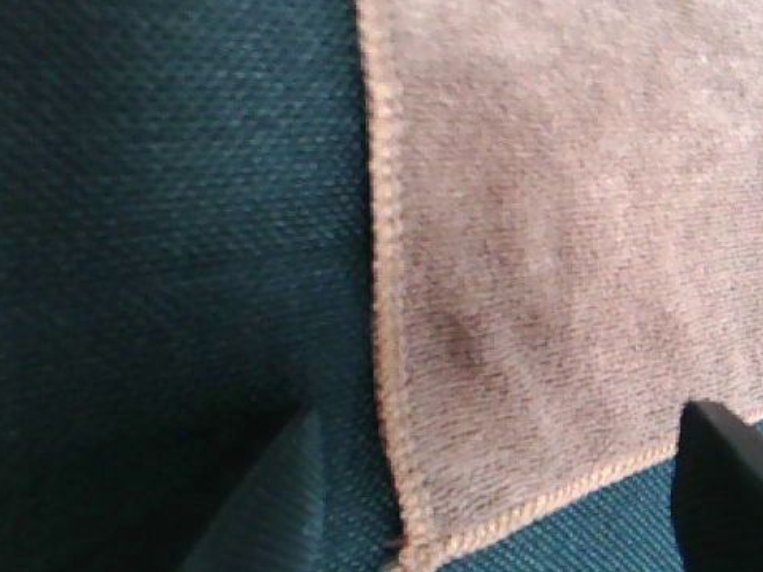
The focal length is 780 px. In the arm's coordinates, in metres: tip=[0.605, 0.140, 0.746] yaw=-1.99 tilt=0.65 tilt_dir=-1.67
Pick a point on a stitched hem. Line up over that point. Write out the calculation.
Stitched hem: pixel (380, 224)
Going straight down, the gripper lands at: (428, 419)
Error right in the image ≈ -0.008 m
Error up in the image ≈ 0.033 m
Image right, in the arm's axes = (cos(yaw), sin(yaw)) = (cos(-1.99), sin(-1.99)) = (-0.407, -0.913)
Image up, in the arm's axes = (-sin(yaw), cos(yaw)) = (0.913, -0.407)
Move = error right · image right + error up · image up = -0.008 · (-0.407, -0.913) + 0.033 · (0.913, -0.407) = (0.033, -0.006) m
New position = tip + move = (0.605, 0.140) + (0.033, -0.006) = (0.638, 0.134) m
Length of the move = √(0.033² + (-0.006)²) = 0.034 m
Lined up to begin with (within 0.02 m)? 0.034 ≥ 0.02, so no
